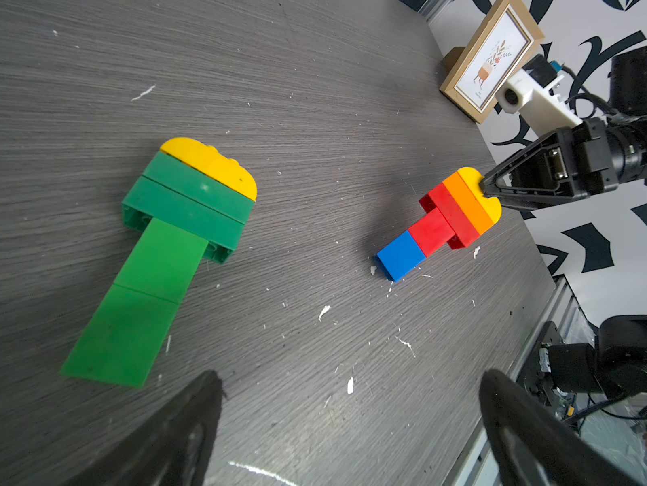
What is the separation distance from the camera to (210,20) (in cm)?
27.4

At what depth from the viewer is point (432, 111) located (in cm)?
50.5

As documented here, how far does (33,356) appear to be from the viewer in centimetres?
14.5

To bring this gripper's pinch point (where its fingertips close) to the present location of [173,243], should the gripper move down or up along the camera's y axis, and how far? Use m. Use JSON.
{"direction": "up", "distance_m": 0.047}

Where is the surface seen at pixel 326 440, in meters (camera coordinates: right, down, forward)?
(0.003, 0.134, 0.203)

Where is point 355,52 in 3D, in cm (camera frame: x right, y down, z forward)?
(5.2, -28.0, 41.4)

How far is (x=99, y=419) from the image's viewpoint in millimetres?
149

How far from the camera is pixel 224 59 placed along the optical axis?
26.7 cm

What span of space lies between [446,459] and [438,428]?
2.4cm

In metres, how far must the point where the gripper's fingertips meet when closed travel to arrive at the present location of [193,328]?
0.125

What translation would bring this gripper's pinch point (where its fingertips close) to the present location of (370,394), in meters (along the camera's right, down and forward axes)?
(0.033, 0.074, 0.138)

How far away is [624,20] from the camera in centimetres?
45.9

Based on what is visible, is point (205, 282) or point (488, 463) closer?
point (205, 282)

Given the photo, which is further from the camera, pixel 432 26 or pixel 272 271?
pixel 432 26

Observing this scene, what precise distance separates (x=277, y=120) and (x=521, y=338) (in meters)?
0.459

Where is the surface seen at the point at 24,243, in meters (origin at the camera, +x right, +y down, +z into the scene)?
(-0.155, 0.000, 0.156)

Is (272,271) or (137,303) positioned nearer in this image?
(137,303)

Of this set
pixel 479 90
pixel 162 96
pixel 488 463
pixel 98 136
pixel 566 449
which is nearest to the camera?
pixel 566 449

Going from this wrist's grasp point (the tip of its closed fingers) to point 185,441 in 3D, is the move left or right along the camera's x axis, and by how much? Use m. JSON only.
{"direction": "left", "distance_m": 0.049}

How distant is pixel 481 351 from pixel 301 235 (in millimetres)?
279

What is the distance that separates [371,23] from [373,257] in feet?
1.438

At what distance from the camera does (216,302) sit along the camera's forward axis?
7.65 inches

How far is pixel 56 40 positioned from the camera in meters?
0.195

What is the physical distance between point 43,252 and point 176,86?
0.483 ft

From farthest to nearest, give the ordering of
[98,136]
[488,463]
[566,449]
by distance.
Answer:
[488,463] → [98,136] → [566,449]

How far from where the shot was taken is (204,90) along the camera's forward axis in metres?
0.244

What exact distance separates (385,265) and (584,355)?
332mm
